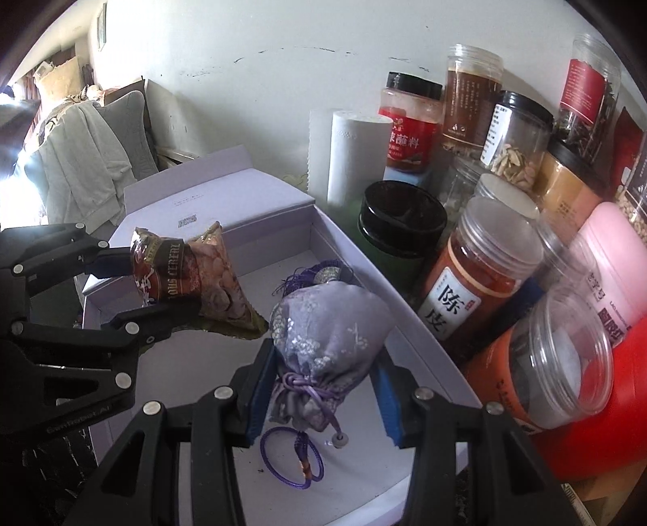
[request] Find the distance between the soft lavender sachet at pixel (328, 336) and the camera.
(A) 327 millimeters
(B) 181 millimeters
(C) 55 millimeters
(D) 100 millimeters
[reply] D
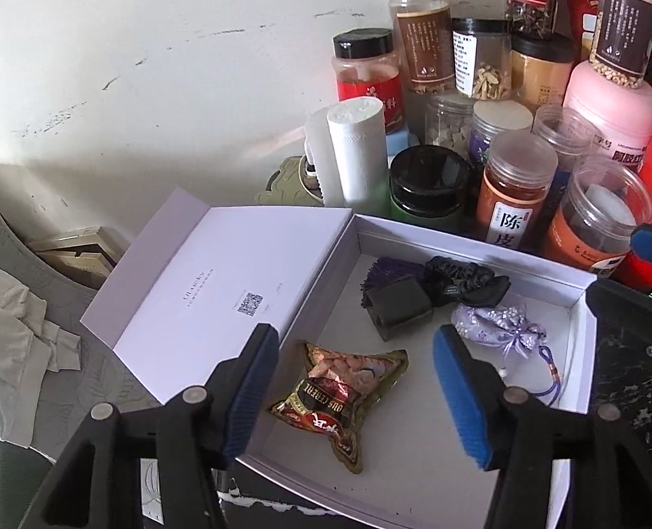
[request] Find the distance between the box lid at pixel (220, 280) and the camera.
(A) 322 millimeters
(B) 545 millimeters
[reply] A
